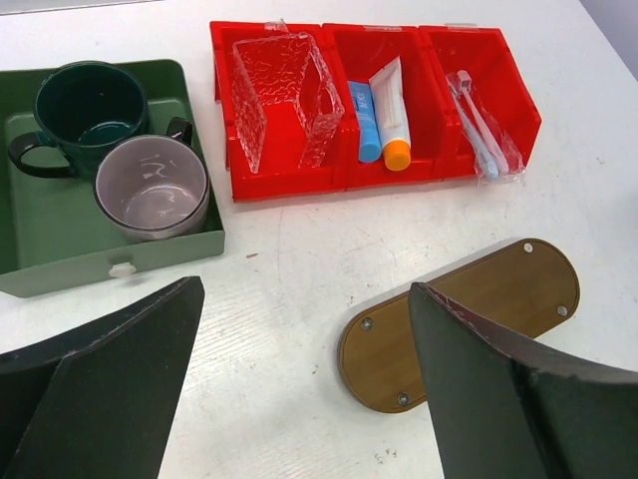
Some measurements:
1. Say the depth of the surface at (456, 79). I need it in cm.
It's 52.2 centimeters away.
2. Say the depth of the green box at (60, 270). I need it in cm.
It's 30.7 centimeters away.
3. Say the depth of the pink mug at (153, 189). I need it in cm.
It's 39.3 centimeters away.
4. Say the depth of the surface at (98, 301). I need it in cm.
It's 35.6 centimeters away.
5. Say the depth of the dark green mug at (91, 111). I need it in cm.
It's 37.1 centimeters away.
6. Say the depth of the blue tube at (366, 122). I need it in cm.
It's 42.8 centimeters away.
